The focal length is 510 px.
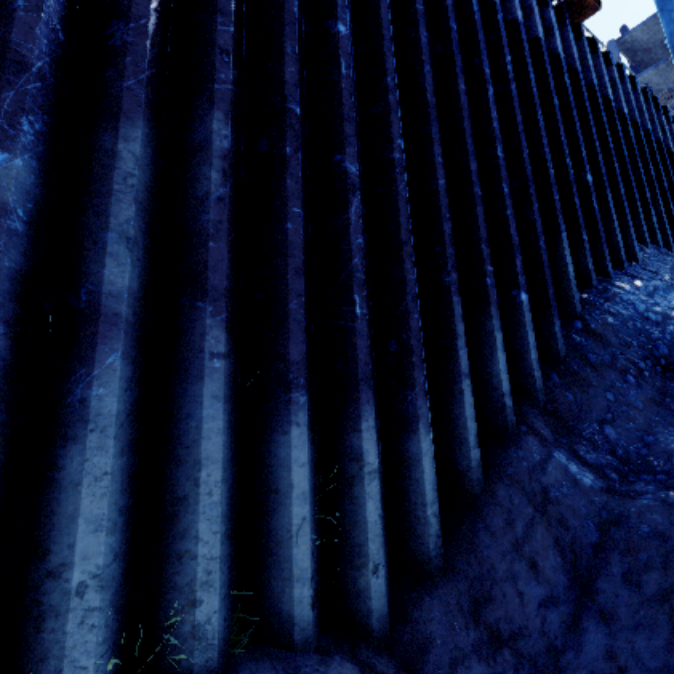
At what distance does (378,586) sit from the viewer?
3.04 meters

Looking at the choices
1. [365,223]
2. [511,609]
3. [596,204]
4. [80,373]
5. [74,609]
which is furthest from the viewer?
[596,204]

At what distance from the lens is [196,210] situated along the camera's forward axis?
2.99 meters

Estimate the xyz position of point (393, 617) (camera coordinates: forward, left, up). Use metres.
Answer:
(3.10, -0.35, -1.63)

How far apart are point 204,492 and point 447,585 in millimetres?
1654

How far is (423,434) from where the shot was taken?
3518 millimetres

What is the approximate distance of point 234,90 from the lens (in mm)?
3327

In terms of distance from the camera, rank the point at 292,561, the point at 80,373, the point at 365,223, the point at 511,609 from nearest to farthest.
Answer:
the point at 80,373 < the point at 292,561 < the point at 511,609 < the point at 365,223

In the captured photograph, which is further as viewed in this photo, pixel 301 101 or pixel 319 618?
pixel 301 101

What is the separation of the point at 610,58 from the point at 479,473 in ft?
27.0

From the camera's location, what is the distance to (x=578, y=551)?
3.19 meters

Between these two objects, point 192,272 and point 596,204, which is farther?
point 596,204

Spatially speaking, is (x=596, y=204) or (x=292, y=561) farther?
(x=596, y=204)

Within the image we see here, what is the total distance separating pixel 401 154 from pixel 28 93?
2.55 metres

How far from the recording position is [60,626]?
2.21 meters

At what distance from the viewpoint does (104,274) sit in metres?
2.58

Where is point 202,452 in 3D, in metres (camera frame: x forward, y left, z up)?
(2.65, 0.64, -0.55)

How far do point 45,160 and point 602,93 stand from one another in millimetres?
8231

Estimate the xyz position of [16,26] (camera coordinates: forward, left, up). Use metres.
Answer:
(2.60, 1.55, 1.53)

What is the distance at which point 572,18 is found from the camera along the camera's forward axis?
7619 millimetres

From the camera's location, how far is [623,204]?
681cm

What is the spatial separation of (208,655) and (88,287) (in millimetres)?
1763

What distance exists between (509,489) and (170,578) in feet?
7.53
